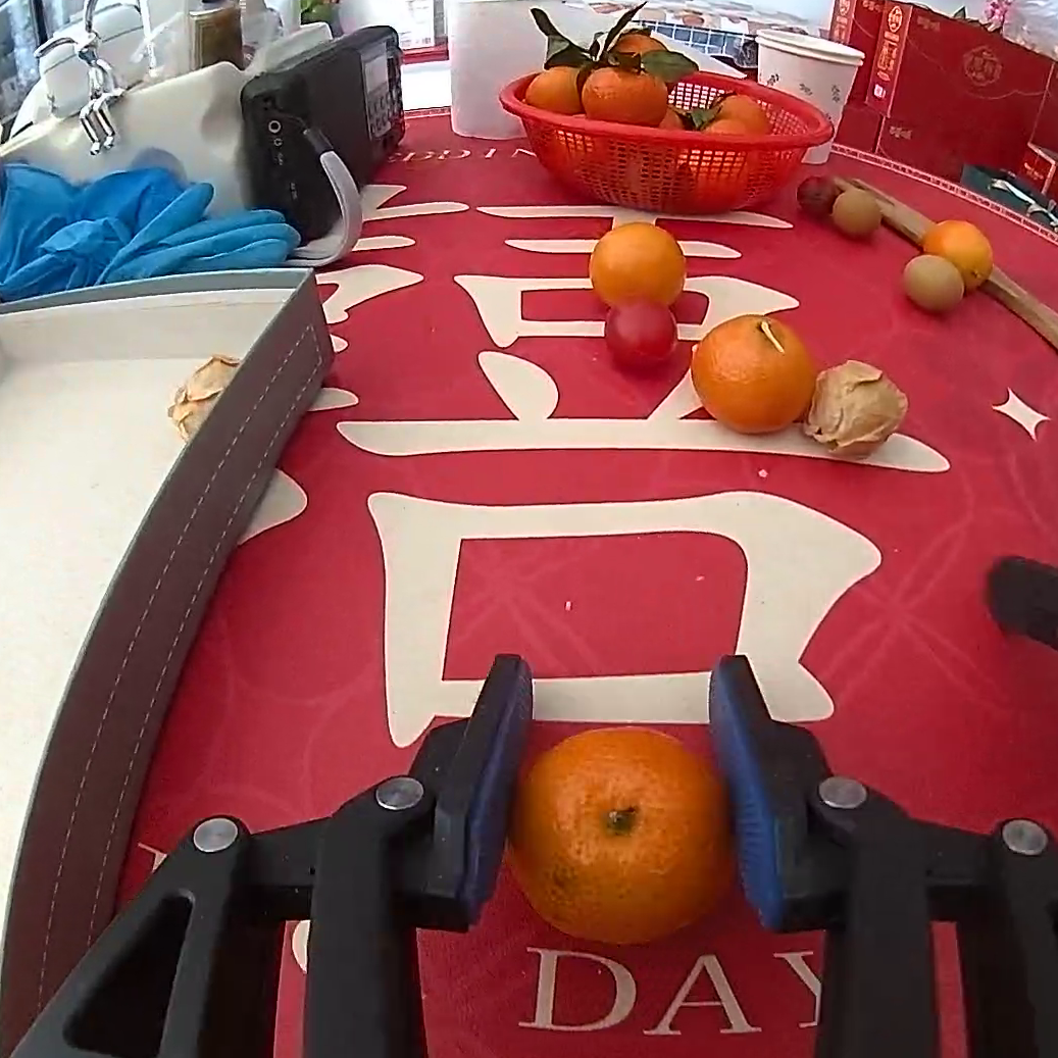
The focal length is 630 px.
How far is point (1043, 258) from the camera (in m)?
0.311
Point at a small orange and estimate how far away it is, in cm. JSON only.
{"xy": [958, 253], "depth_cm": 23.7}
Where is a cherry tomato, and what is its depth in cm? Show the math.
Position in the image: (640, 333)
Endpoints: (606, 344), (678, 330)
Apparent span = √((678 − 606)² + (344 − 330)²) = 73 px
Actual span ≈ 2.2 cm
Depth = focal length × actual span ÷ apparent span = 630 × 2.2 ÷ 73 = 19.0 cm
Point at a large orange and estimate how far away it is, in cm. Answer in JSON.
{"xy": [752, 373], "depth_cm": 16.0}
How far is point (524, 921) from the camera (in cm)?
9.9
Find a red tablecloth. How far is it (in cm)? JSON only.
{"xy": [635, 598], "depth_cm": 14.5}
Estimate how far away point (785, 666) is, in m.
0.135
